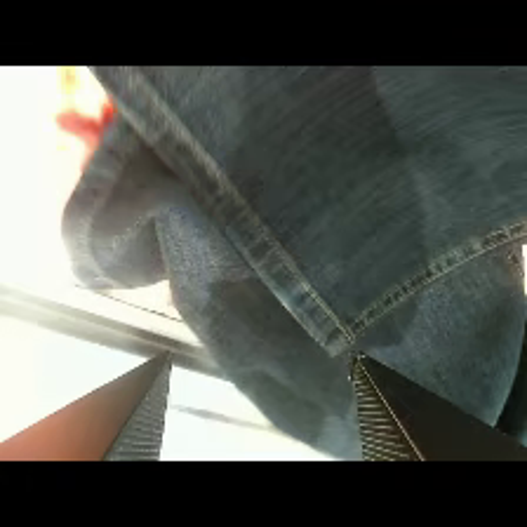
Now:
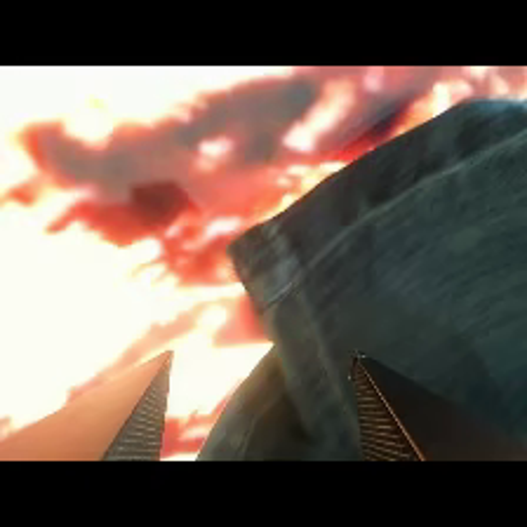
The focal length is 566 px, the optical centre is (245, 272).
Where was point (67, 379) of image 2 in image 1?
out of view
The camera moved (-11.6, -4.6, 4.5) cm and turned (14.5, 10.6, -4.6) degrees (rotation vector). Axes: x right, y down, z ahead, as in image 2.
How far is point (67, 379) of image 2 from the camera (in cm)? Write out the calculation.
Match in image 1: out of view, so can't triangulate
Depth: about 20.5 cm
